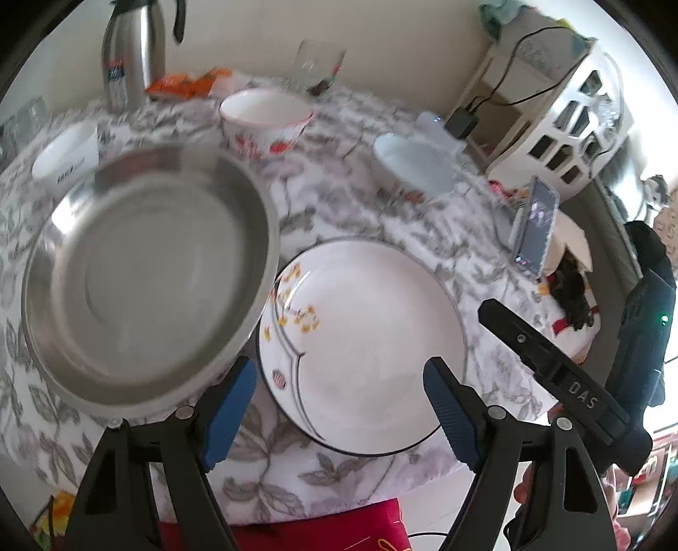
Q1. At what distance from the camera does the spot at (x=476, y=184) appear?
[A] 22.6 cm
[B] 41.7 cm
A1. B

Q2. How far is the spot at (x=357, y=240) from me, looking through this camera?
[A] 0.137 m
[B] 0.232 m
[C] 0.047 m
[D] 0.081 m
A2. B

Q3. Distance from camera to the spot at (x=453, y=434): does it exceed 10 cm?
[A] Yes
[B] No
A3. B

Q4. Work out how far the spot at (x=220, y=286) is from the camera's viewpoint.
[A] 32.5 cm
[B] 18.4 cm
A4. B

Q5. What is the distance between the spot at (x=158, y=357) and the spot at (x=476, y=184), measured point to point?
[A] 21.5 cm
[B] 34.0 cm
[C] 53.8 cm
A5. C

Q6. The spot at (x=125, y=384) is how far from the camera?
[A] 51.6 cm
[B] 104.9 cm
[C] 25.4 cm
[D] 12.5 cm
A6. D

